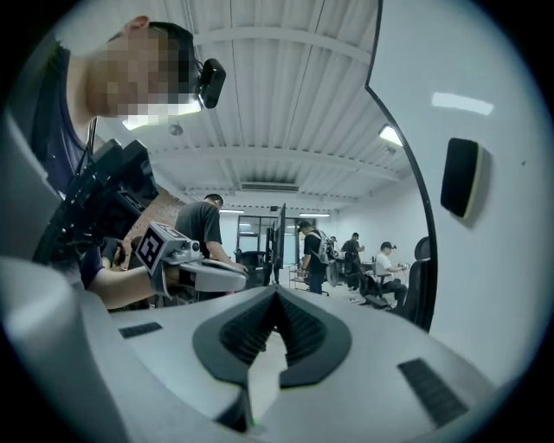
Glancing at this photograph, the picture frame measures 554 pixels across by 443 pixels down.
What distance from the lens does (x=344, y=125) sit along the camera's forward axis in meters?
1.619

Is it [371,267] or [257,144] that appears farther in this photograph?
[371,267]

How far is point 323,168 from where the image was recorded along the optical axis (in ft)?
9.051

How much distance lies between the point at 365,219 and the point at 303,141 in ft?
10.509

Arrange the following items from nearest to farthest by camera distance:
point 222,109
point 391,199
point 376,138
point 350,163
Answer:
point 222,109, point 376,138, point 350,163, point 391,199

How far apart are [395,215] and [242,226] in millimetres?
4532

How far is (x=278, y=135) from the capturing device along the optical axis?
6.351ft

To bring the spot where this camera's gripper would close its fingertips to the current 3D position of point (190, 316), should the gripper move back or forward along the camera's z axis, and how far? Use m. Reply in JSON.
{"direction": "back", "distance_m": 0.055}

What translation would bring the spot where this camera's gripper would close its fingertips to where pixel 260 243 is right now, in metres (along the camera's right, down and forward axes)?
(-0.523, 0.763, 4.238)

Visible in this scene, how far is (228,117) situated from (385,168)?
3429mm

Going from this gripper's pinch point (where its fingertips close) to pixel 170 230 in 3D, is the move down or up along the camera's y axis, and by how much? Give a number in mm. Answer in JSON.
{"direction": "up", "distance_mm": 32}

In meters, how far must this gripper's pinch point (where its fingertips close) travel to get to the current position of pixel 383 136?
2.125

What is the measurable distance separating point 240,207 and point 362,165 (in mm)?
3794

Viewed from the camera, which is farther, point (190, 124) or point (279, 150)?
point (279, 150)

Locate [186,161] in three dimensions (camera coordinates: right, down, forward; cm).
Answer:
(-195.1, -125.9, 237.0)

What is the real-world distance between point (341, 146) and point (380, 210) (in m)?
2.329

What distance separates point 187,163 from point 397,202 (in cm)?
507.0

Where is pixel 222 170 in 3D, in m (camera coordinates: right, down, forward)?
(-1.256, -1.136, 2.829)

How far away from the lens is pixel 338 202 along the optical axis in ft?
13.589

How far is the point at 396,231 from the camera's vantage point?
2.608 metres

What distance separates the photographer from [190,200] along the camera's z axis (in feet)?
12.151

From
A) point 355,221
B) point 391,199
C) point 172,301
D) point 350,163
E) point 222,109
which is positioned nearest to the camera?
point 172,301

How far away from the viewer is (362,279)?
7.268 feet

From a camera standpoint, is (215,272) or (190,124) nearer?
(215,272)

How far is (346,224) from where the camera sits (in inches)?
181.04

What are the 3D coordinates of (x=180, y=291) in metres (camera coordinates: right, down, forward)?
(-0.156, 0.116, 0.168)

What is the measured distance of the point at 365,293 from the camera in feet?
6.925
